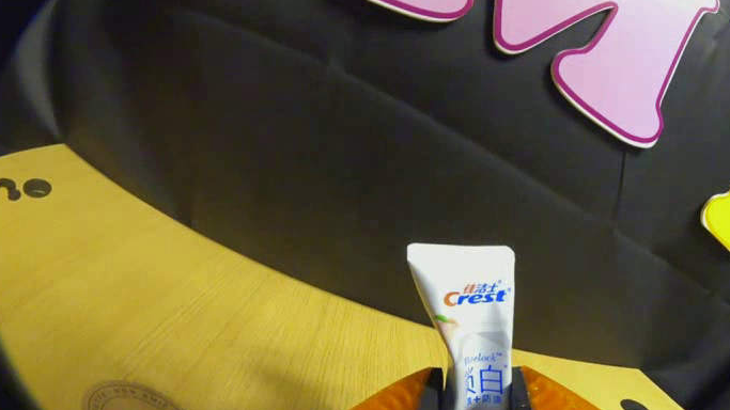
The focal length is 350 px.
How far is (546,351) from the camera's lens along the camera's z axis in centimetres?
39.6

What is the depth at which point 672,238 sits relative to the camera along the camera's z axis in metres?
0.29

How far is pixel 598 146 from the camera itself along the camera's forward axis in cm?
27.0

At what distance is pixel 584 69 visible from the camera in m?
0.24

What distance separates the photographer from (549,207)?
1.001ft

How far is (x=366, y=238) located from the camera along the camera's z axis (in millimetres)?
358

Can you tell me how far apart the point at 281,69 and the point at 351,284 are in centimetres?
27.3

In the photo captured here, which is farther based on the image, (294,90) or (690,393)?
(690,393)

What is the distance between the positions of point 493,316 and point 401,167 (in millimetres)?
222

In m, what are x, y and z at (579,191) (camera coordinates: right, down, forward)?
(0.212, -0.017, 0.292)

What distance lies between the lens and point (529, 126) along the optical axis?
10.83 inches

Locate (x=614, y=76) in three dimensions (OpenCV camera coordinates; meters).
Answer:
(0.223, -0.148, 0.240)

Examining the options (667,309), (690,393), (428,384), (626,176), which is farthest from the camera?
(690,393)

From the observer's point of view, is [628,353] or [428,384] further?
[628,353]

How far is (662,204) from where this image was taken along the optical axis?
0.917ft

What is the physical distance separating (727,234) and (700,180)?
0.430ft

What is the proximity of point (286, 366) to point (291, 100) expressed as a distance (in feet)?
0.85

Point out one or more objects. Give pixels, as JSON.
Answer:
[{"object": "counter", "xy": [150, 308]}]
